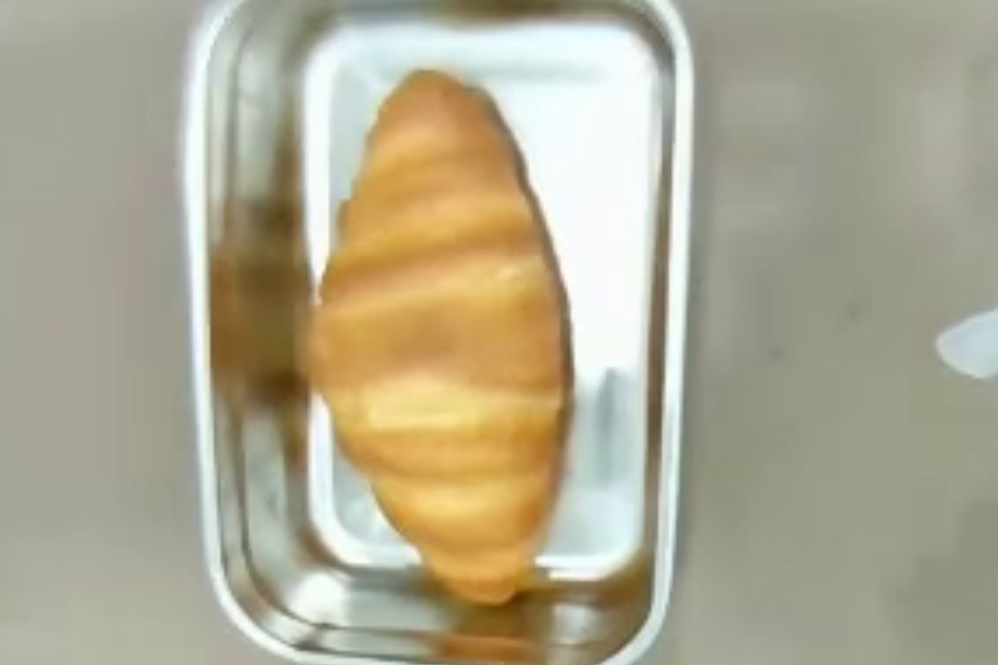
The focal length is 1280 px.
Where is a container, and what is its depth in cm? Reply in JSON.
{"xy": [583, 57], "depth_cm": 34.2}
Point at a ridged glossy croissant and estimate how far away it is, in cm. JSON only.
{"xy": [442, 320], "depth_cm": 31.9}
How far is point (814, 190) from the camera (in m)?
0.35
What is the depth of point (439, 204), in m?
0.32
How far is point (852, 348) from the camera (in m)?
0.36
